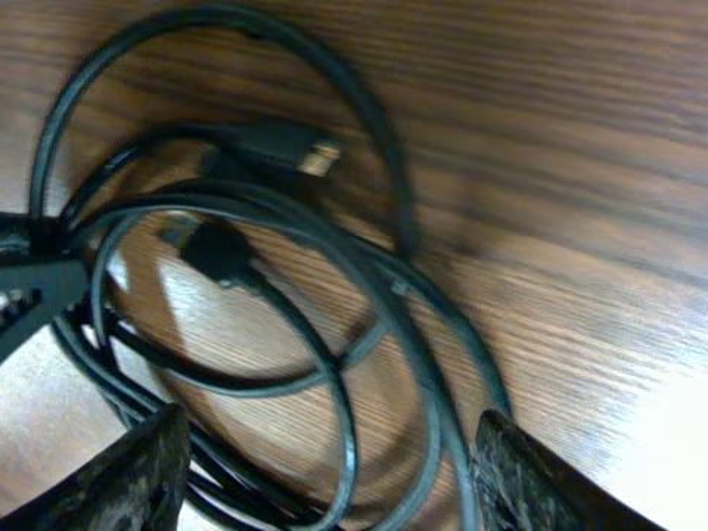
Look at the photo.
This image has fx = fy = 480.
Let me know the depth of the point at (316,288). 15.0 cm.
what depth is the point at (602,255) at 11.3 cm.
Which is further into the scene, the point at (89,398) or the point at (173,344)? The point at (89,398).
